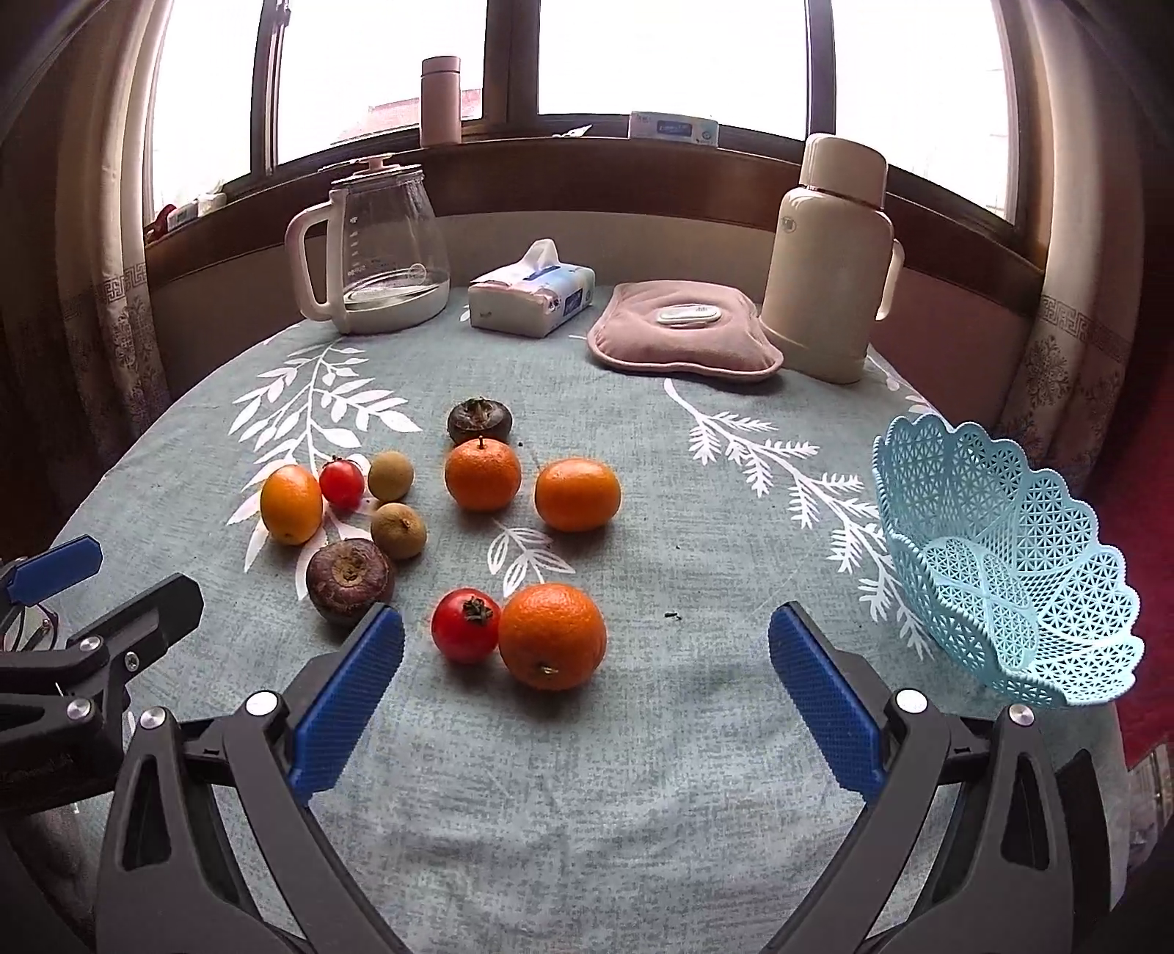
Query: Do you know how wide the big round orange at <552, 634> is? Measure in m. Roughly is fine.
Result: 0.04 m
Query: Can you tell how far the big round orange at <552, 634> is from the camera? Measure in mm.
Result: 142 mm
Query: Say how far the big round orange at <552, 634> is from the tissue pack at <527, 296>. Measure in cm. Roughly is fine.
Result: 35 cm
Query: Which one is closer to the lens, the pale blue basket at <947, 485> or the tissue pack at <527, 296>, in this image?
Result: the pale blue basket
